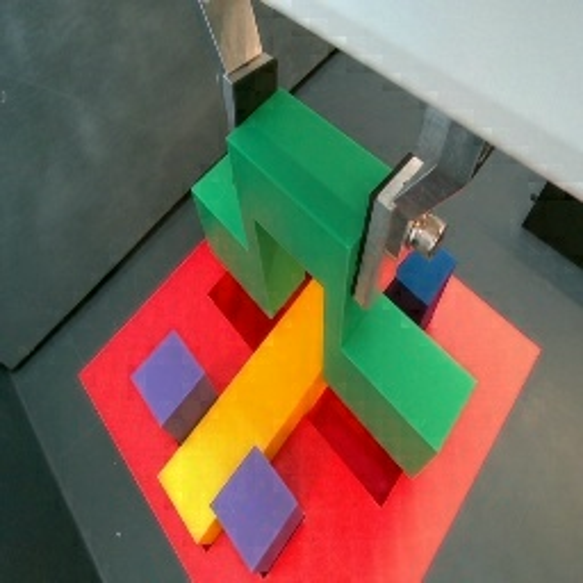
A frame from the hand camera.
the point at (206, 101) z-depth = 15 in
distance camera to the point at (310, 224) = 5 in
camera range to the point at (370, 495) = 8 in
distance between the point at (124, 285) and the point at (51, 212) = 3 in
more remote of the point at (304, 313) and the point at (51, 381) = the point at (51, 381)
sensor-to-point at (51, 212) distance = 13 in
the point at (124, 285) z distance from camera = 14 in
